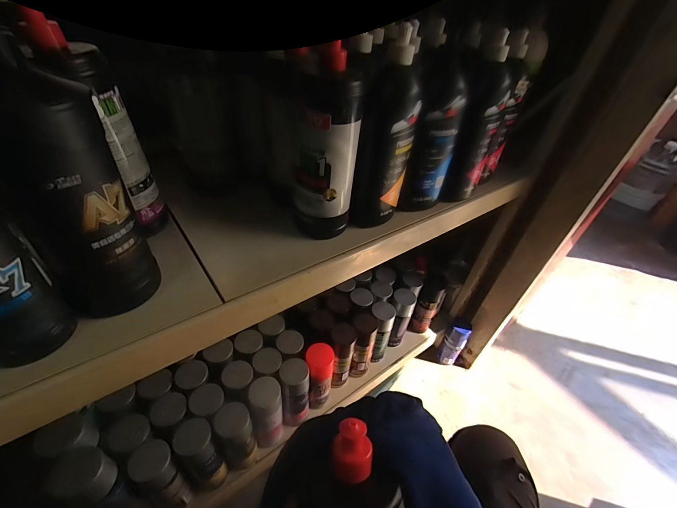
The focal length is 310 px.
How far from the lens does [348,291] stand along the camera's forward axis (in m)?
0.83

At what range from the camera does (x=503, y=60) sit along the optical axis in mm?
453

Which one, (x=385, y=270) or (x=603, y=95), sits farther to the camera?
(x=385, y=270)

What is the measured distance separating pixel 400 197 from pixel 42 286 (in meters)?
0.44

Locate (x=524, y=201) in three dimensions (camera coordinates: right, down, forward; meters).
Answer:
(0.440, -0.125, 0.737)

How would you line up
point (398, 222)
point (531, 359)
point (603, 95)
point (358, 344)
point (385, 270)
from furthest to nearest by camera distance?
point (531, 359) > point (385, 270) > point (358, 344) > point (603, 95) > point (398, 222)

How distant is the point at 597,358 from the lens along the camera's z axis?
1.18 meters

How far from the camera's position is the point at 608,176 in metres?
0.61

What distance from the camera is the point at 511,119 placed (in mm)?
549

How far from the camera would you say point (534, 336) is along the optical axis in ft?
3.89

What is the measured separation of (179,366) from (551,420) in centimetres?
110.0

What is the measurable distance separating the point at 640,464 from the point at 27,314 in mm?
1422

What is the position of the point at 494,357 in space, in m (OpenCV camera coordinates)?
(0.566, 0.373, 1.132)

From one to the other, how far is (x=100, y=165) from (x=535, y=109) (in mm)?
748

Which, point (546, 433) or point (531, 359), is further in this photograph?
point (531, 359)

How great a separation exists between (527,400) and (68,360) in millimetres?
1208

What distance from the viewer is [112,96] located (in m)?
0.32

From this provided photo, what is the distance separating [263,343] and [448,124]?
57.9cm

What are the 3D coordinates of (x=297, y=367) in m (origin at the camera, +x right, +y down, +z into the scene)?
(-0.086, 0.237, 0.650)

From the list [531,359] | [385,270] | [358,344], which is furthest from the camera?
[531,359]

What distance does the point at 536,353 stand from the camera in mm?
1157

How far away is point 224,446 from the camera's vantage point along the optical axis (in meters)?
0.58

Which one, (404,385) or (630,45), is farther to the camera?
(404,385)
